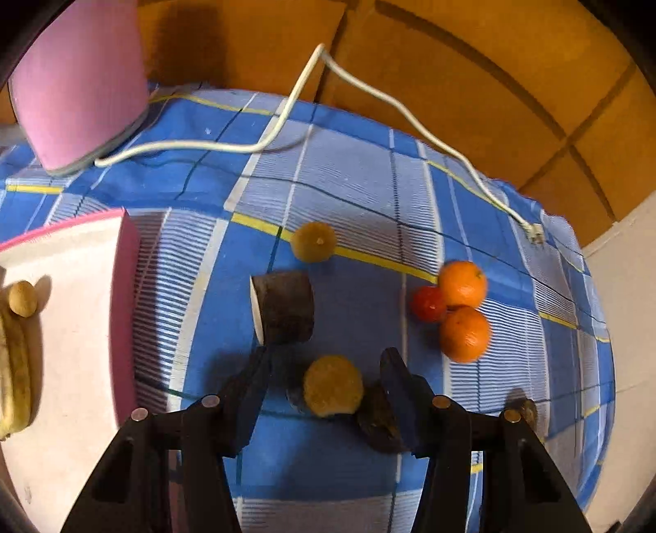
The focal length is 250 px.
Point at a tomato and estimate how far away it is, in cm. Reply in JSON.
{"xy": [428, 303], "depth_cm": 15.8}
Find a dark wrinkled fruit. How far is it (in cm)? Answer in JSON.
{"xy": [376, 417], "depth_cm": 11.4}
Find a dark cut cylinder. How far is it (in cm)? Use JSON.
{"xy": [283, 313], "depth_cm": 11.0}
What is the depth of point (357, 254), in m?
0.18
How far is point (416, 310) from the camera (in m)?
0.16
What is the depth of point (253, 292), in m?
0.12
